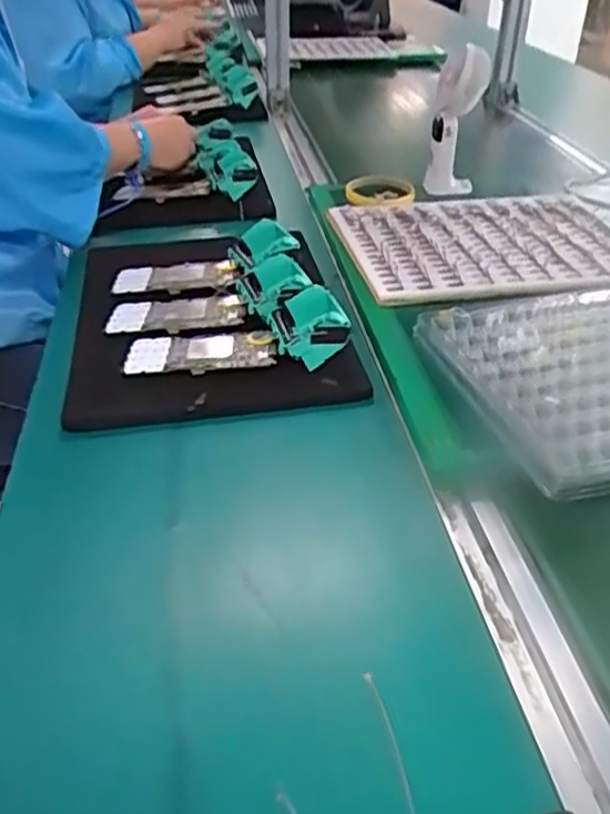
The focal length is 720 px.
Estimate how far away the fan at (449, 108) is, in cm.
93.9
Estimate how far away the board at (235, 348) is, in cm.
63.6
